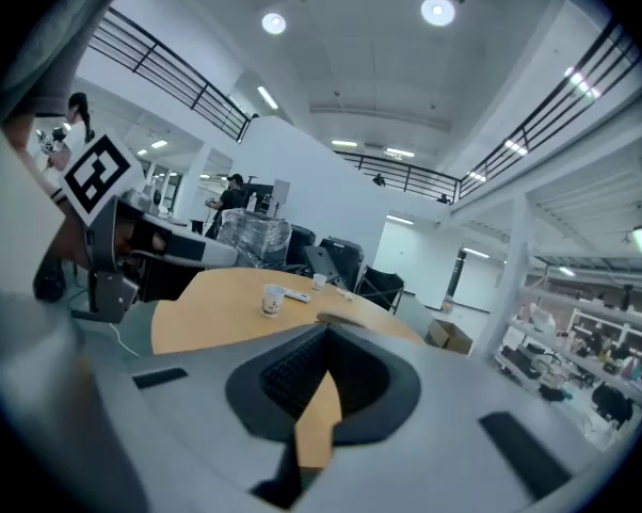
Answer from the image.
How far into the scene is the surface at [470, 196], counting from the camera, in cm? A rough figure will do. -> Looks like 225 centimeters.
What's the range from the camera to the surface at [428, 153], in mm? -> The depth is 4769 millimeters.
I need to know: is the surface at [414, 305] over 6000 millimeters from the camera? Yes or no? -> no
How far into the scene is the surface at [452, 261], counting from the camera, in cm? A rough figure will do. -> It's 397 centimeters away.
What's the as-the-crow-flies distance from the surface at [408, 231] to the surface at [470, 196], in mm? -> My estimate is 2212 millimeters.
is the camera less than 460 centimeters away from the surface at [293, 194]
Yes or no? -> yes
